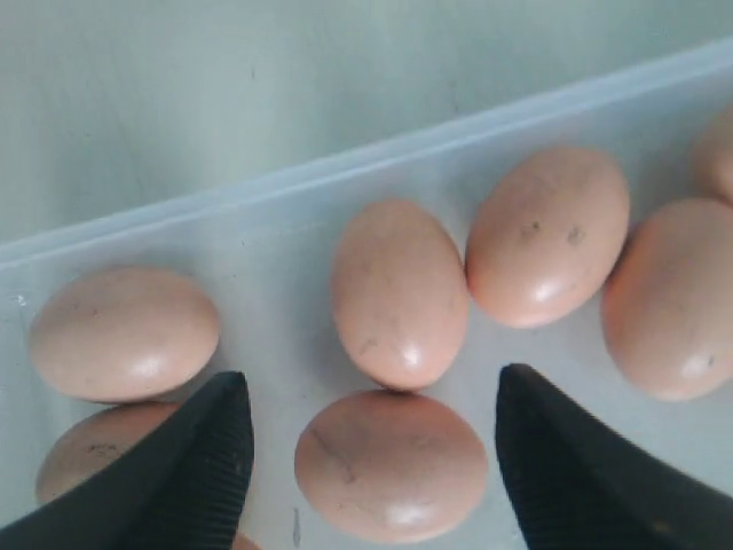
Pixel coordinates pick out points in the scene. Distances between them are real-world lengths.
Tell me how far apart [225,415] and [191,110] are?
145 mm

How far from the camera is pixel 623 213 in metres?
0.160

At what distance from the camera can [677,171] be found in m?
0.202

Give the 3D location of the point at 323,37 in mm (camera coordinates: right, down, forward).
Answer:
(-15, -80, 211)

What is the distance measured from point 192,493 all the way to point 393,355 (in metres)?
0.081

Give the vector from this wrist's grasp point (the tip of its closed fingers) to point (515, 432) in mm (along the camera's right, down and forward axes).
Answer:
(27, 0, -14)

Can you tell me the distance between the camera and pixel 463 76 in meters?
0.207

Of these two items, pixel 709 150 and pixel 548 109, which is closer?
pixel 709 150

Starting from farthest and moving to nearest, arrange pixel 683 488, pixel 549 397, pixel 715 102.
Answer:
pixel 715 102 → pixel 549 397 → pixel 683 488

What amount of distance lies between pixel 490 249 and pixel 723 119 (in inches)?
3.10

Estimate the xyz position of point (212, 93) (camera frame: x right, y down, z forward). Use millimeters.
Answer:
(-57, -60, 213)

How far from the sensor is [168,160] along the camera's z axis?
21.2 cm

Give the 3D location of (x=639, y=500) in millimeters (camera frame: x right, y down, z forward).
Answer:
(33, 30, 69)

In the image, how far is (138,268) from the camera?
0.182 meters

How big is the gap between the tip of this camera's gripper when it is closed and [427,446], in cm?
4.2

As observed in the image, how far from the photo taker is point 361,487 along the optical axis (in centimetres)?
15.0

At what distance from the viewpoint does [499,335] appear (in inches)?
8.00

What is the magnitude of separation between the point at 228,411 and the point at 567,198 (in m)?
0.110

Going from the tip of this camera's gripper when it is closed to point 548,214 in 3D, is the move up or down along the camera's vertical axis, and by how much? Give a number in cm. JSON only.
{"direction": "up", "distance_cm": 4.4}

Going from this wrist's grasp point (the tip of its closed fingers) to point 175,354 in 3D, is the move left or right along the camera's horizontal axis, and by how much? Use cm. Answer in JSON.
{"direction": "left", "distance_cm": 5.9}

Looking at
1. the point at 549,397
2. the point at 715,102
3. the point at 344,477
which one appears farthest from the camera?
the point at 715,102

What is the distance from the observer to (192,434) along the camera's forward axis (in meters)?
0.089

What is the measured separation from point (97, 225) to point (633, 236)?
0.611 feet

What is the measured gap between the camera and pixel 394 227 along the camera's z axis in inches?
6.50

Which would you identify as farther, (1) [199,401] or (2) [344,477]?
(2) [344,477]

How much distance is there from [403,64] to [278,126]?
2.02 inches

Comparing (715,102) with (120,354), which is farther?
(715,102)
